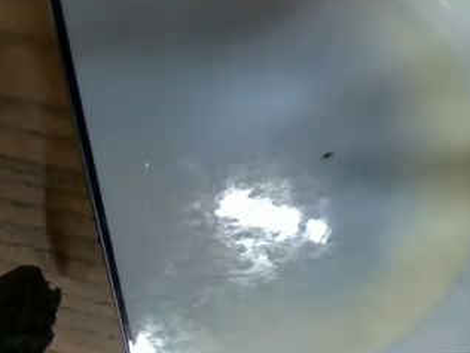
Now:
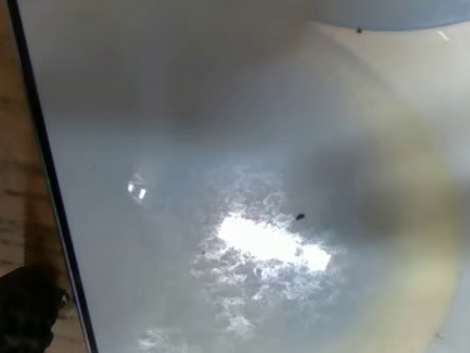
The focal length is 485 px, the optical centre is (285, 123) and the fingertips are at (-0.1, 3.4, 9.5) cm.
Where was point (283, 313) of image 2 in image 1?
[306, 254]
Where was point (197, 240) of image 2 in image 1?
[222, 179]
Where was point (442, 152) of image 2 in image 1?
out of view
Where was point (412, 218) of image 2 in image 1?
[439, 161]
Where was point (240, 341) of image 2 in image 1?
[262, 283]
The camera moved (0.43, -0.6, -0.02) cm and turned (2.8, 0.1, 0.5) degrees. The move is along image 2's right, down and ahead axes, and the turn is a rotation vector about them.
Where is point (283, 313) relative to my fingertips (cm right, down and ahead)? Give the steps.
In image 1: (306, 254)
Lens distortion: small
With the camera's turn undone = (306, 254) rotated by (-2.8, -0.1, -0.5) degrees = (307, 280)
Shift in y = 280 - 313 = -33 px
Pixels from centre = 280 - 123 = 157 px
Depth = (focal length * move down - pixels from centre * move ahead) / shift = (485 * (-0.6) - 157 * (-0.02)) / (-33) = (-291 - (-3.14)) / (-33) = -287.86 / (-33) = 8.7 cm
Right of the camera = (x - centre x) * depth / focal length = (283 - 285) * 8.7 / 485 = 0.0 cm
Down from the camera = (y - centre y) * depth / focal length = (313 - 123) * 8.7 / 485 = 3.4 cm
Offset = (right, down, depth) - fingertips = (0.0, 3.4, 8.7) - (-0.1, 3.4, 9.5) = (0.1, 0.0, -0.8) cm
Between the fingers? yes
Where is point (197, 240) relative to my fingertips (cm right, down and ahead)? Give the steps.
In image 1: (222, 179)
Lens distortion: small
With the camera's turn undone = (222, 179) rotated by (-2.8, -0.1, -0.5) degrees = (221, 204)
Shift in y = 204 - 240 = -36 px
Pixels from centre = 204 - 123 = 81 px
Depth = (focal length * move down - pixels from centre * move ahead) / shift = (485 * (-0.6) - 81 * (-0.02)) / (-36) = (-291 - (-1.62)) / (-36) = -289.38 / (-36) = 8.0 cm
Right of the camera = (x - centre x) * depth / focal length = (197 - 285) * 8.0 / 485 = -1.5 cm
Down from the camera = (y - centre y) * depth / focal length = (240 - 123) * 8.0 / 485 = 1.9 cm
Offset = (right, down, depth) - fingertips = (-1.5, 1.9, 8.0) - (-0.1, 3.4, 9.5) = (-1.4, -1.5, -1.5) cm
Between the fingers? no
